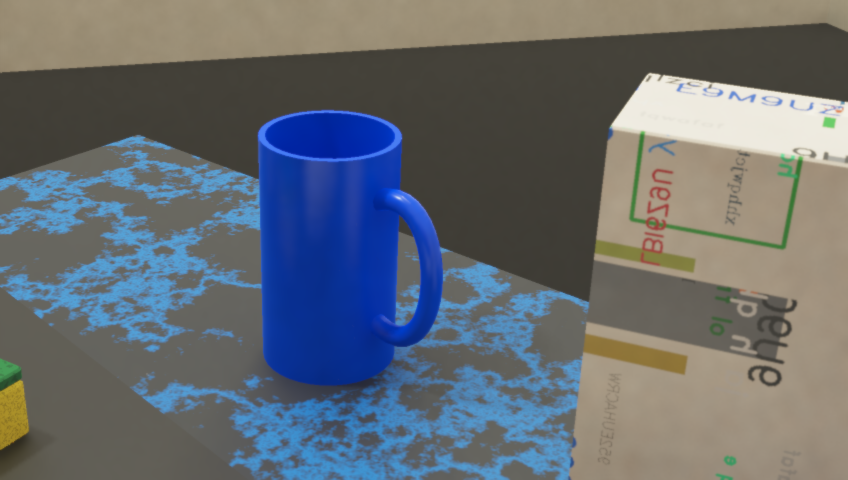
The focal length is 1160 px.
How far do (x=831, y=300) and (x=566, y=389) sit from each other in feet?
0.760

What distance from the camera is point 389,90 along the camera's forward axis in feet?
11.324

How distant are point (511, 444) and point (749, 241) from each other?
0.205m

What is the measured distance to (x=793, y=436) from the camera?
1.180 feet

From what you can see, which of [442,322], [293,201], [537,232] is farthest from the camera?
[537,232]

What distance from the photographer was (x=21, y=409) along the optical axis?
49.5 cm

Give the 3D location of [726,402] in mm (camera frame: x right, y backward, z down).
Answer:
(95, -363, 51)

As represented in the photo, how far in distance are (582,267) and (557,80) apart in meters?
1.285

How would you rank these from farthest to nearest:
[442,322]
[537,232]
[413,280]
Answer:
[537,232], [413,280], [442,322]

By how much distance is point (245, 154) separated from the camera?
2946 mm

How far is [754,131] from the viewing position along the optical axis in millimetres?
342

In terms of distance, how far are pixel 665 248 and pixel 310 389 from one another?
24.5 cm

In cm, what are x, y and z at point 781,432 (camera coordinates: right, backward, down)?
(11.1, -36.1, 6.0)

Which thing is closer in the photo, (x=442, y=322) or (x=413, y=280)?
(x=442, y=322)

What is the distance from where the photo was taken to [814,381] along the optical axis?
35.0 cm

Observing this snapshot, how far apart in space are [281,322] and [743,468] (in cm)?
24.6

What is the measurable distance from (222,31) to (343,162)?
3240 mm

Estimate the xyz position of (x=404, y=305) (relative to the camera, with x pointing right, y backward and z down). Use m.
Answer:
(-0.011, -0.626, 0.035)

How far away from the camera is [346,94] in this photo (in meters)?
3.402

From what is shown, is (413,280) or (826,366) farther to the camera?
(413,280)

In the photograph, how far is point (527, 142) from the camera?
3.105 meters

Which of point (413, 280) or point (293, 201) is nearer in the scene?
point (293, 201)

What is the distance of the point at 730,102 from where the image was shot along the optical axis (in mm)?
366
